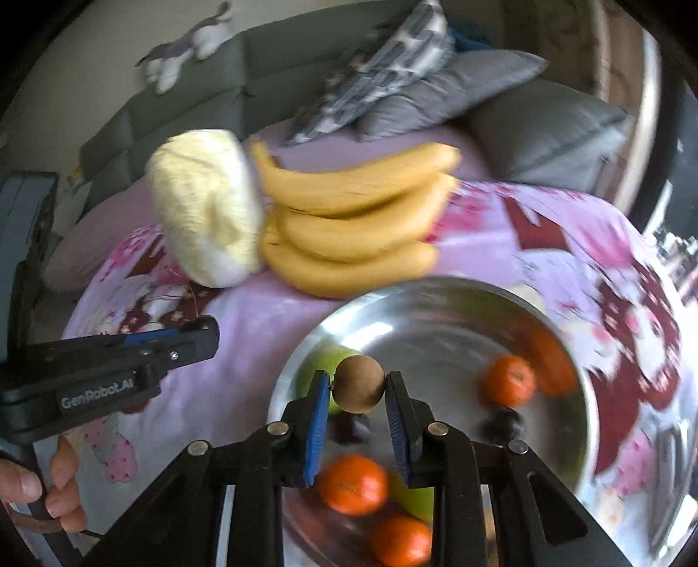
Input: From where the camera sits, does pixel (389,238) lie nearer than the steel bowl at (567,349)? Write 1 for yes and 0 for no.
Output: 0
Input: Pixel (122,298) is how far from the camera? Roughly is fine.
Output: Approx. 31 centimeters.
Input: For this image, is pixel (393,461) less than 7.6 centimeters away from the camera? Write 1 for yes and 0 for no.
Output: 0
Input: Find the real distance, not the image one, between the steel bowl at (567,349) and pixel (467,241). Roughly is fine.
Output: Approx. 16 centimeters.
